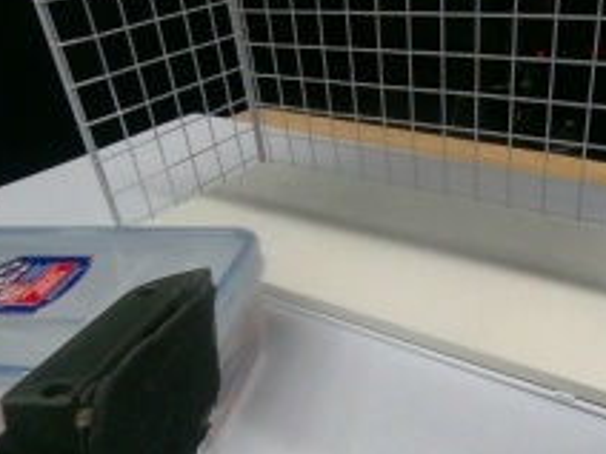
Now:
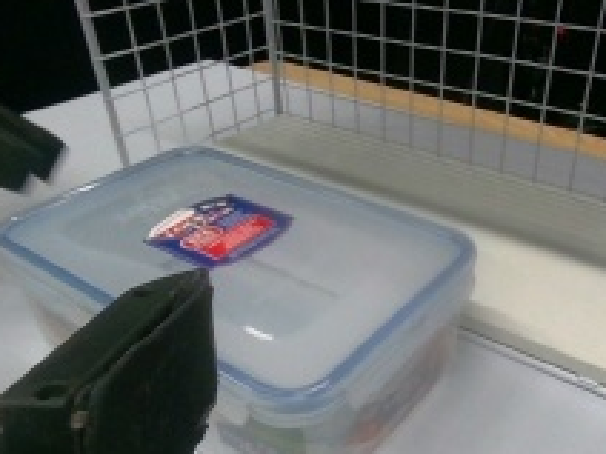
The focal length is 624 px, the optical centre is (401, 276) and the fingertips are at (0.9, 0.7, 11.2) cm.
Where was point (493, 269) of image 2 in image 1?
[470, 295]
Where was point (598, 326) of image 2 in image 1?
[572, 342]
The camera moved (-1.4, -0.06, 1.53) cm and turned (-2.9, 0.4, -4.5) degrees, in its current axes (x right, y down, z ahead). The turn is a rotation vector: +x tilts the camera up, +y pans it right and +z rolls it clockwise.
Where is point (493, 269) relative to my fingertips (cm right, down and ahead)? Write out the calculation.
Same point in image 1: (470, 295)
Lens distortion: small
Without the rotation = (470, 295) rotated by (2.9, -0.4, 4.5) degrees = (465, 269)
Disparity in x = 465 − 493 = -28 px
Pixels from centre = 465 − 401 = 64 px
Depth = (focal length × move right − pixels from centre × move ahead) ÷ disparity = (624 × (-1.4) − 64 × 1.53) ÷ (-28) = (-873.6 − 97.92) ÷ (-28) = -971.52 ÷ (-28) = 34.7 cm
Right of the camera = (x − centre x) × depth ÷ focal length = (493 − 401) × 34.7 ÷ 624 = 5.1 cm
Down from the camera = (y − centre y) × depth ÷ focal length = (269 − 276) × 34.7 ÷ 624 = -0.4 cm
From the fingertips = (right, down, depth) − fingertips = (5.1, -0.4, 34.7) − (0.9, 0.7, 11.2) = (4.2, -1.1, 23.5) cm
Between the fingers? no
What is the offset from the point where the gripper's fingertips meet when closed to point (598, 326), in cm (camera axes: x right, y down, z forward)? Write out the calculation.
Same point in image 1: (572, 342)
Lens distortion: small
Without the rotation = (572, 342) rotated by (2.9, -0.4, 4.5) degrees = (562, 323)
Disparity in x = 562 − 598 = -36 px
Pixels from centre = 562 − 401 = 161 px
Depth = (focal length × move right − pixels from centre × move ahead) ÷ disparity = (624 × (-1.4) − 161 × 1.53) ÷ (-36) = (-873.6 − 246.33) ÷ (-36) = -1119.93 ÷ (-36) = 31.1 cm
Right of the camera = (x − centre x) × depth ÷ focal length = (598 − 401) × 31.1 ÷ 624 = 9.8 cm
Down from the camera = (y − centre y) × depth ÷ focal length = (326 − 276) × 31.1 ÷ 624 = 2.5 cm
From the fingertips = (right, down, depth) − fingertips = (9.8, 2.5, 31.1) − (0.9, 0.7, 11.2) = (8.9, 1.8, 19.9) cm
Between the fingers? no
